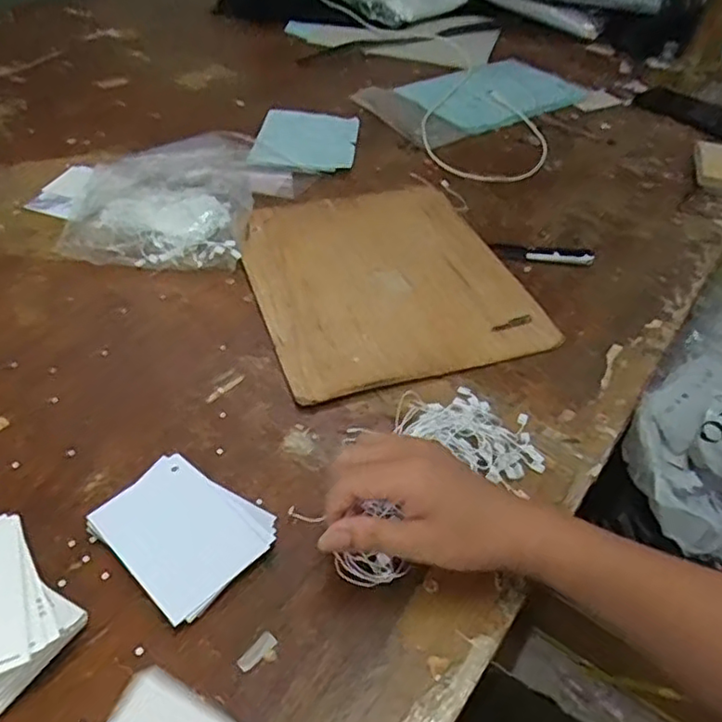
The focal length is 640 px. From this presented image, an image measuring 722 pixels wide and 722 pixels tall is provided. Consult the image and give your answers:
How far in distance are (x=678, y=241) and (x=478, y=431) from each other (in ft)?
1.247

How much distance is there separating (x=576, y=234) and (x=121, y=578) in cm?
53.7

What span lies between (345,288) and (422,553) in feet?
0.978

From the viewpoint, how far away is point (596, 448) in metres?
0.486

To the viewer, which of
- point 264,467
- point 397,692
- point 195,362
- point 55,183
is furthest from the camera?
point 55,183

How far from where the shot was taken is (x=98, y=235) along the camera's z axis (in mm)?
624

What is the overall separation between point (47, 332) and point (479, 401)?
36.4 centimetres

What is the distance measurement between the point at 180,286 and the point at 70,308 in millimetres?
95

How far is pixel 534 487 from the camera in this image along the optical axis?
45.2 cm

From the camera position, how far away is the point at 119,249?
61.0 centimetres

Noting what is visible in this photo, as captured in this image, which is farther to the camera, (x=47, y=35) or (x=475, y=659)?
(x=47, y=35)

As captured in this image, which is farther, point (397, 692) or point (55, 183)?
point (55, 183)

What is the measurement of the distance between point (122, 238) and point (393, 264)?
26.6 centimetres

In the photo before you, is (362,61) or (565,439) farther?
(362,61)

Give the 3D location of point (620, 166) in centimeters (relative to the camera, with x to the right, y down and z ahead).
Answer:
(32.4, -24.3, 79.5)

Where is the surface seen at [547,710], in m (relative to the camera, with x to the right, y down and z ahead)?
(0.180, 0.337, 0.614)

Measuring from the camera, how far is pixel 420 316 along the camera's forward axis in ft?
1.870

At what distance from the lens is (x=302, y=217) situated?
0.668 m

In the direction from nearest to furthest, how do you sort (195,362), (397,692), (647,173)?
1. (397,692)
2. (195,362)
3. (647,173)

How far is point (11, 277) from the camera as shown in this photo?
0.584 m

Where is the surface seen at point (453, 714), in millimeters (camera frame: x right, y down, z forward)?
(50, 192, 346)

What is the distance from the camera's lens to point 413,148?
0.790 m

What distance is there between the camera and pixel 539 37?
41.32 inches
